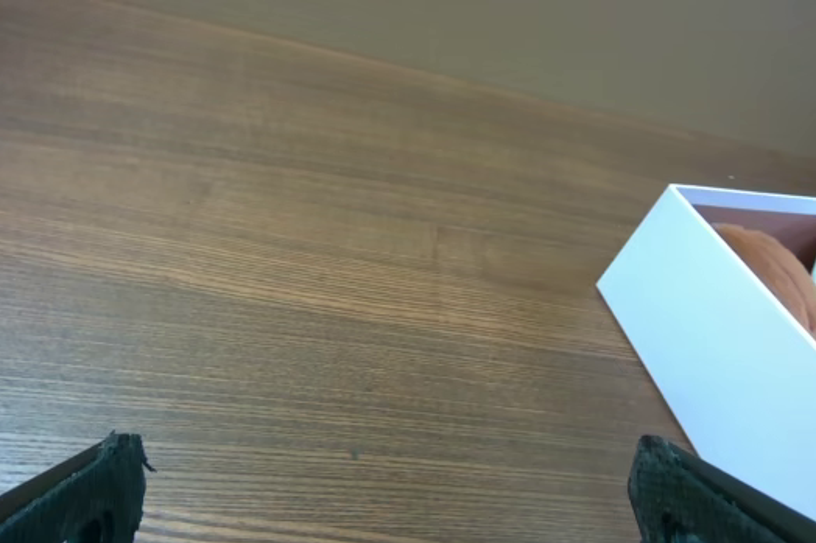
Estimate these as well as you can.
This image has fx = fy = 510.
The brown plush sits 11in from the gripper's fingertips.
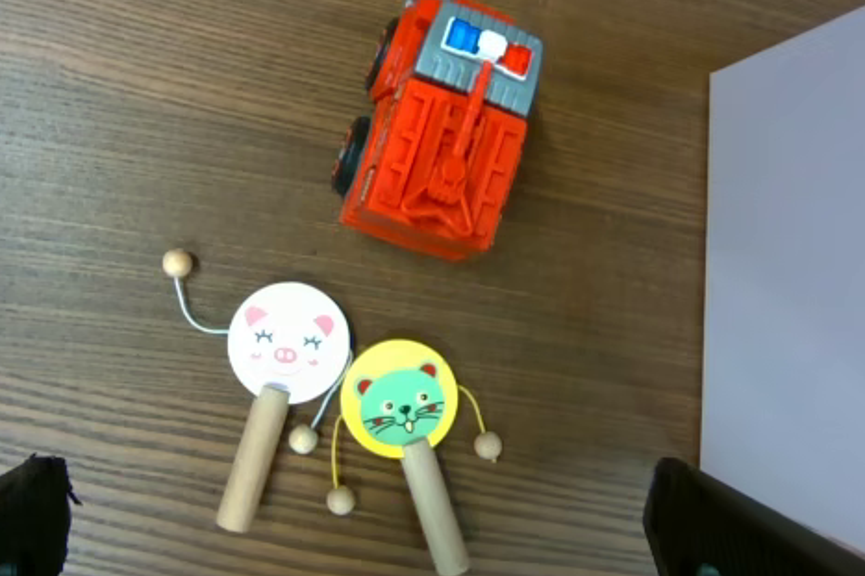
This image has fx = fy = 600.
The red toy truck sits 5in from the gripper's fingertips.
